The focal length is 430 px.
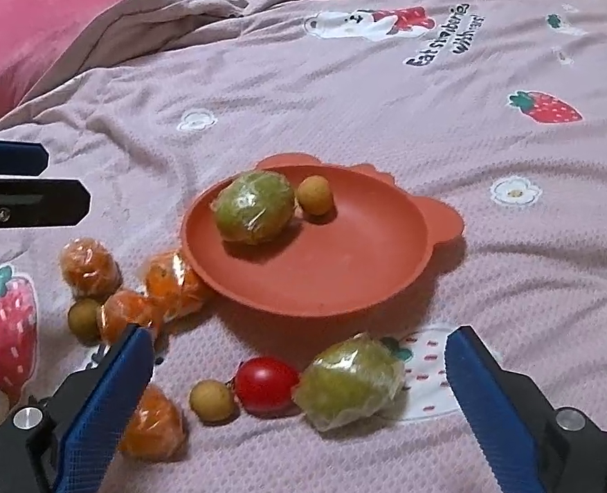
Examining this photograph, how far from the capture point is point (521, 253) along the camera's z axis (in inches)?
9.31

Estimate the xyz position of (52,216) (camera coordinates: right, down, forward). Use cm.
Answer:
(-9.7, -1.0, 14.3)

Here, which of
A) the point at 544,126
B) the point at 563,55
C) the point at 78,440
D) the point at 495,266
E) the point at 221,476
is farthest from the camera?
the point at 563,55

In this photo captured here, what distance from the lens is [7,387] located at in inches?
8.47

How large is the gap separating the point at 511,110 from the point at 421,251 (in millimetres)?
211

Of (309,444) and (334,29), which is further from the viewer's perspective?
(334,29)

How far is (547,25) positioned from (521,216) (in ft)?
1.422

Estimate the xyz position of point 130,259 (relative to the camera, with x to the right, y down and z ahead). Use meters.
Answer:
(-0.119, 0.010, 0.276)

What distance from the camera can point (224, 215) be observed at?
257mm

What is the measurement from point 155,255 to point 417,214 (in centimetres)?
17.1

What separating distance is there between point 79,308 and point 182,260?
0.076m

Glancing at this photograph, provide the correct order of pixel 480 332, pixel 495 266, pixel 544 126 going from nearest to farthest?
1. pixel 480 332
2. pixel 495 266
3. pixel 544 126

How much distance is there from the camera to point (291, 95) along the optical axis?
1.219ft

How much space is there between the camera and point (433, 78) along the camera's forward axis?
383 mm

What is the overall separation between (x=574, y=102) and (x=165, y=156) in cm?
39.0

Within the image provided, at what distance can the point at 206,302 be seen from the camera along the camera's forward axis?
25.3 centimetres

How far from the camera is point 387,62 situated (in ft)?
1.352

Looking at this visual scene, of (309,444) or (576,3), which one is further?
(576,3)

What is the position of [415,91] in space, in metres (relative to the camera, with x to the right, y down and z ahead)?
(0.105, -0.143, 0.369)

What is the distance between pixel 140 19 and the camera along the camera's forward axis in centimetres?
45.4

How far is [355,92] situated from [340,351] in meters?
0.265

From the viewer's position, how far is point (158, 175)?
1.070ft

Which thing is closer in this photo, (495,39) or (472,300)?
(472,300)
